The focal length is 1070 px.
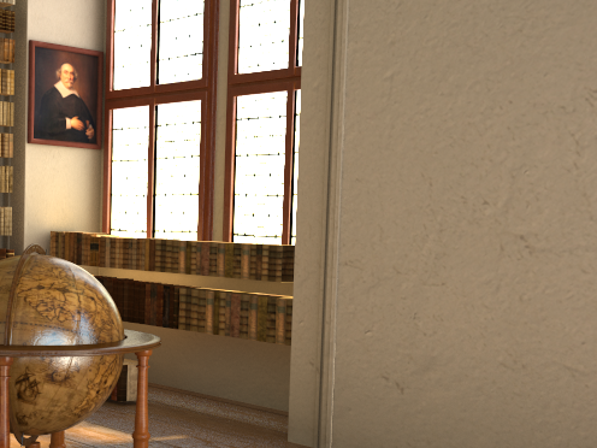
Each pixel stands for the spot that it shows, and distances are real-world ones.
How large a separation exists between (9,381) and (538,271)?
3.09 m

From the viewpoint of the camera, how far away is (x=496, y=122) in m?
6.49

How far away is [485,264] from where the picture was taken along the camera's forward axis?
6501 millimetres

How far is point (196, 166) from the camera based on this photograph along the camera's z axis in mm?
10027

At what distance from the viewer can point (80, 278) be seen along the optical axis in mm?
5158

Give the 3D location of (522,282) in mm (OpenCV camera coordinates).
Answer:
(1311, 345, 6309)

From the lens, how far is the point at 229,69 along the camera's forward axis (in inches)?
380

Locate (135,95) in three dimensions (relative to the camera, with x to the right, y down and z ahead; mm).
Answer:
(-1619, -1263, 10671)

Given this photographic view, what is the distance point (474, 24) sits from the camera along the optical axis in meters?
6.63

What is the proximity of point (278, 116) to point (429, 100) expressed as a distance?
2.60 meters

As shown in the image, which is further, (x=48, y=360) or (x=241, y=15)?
(x=241, y=15)

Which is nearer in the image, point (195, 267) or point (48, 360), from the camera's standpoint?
point (48, 360)

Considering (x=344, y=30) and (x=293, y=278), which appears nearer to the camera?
(x=344, y=30)

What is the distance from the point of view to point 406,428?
6882 millimetres

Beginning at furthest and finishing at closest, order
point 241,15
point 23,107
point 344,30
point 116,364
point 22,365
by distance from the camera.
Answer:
point 23,107
point 241,15
point 344,30
point 116,364
point 22,365

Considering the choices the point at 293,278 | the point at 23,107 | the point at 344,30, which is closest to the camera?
the point at 344,30

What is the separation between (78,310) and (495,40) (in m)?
3.06

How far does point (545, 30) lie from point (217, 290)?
378 centimetres

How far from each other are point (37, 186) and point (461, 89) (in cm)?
536

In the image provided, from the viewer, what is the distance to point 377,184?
7137mm

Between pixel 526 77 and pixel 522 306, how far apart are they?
52.1 inches

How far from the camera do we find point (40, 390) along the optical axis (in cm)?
490

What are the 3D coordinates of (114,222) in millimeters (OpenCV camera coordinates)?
(-1889, -18, 10955)
